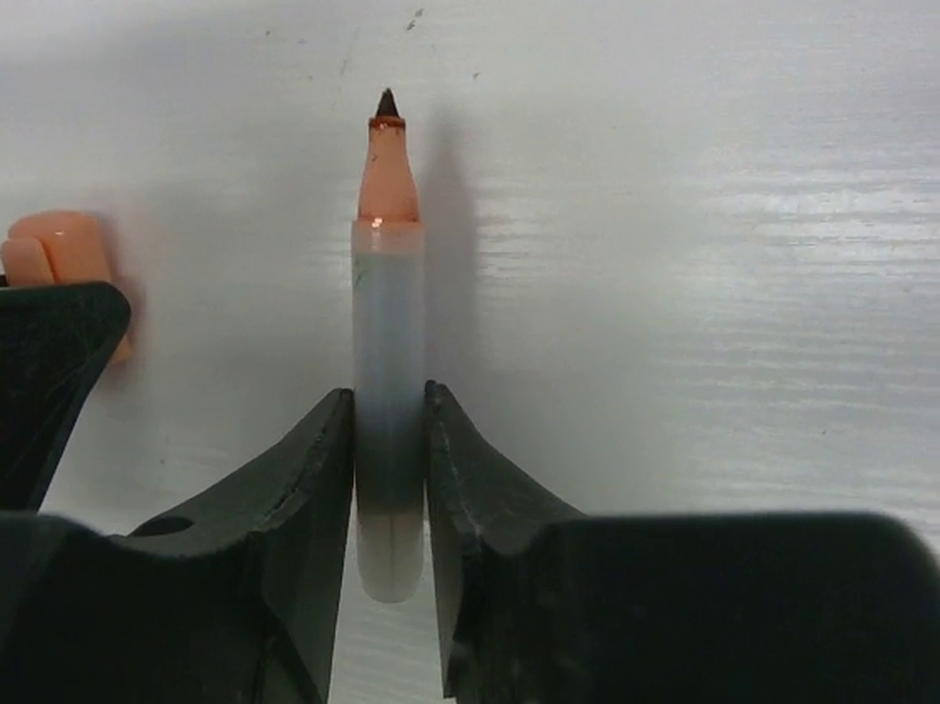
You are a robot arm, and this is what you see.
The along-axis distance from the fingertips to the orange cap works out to 1.4 inches.
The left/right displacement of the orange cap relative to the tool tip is 3.3 inches to the left.
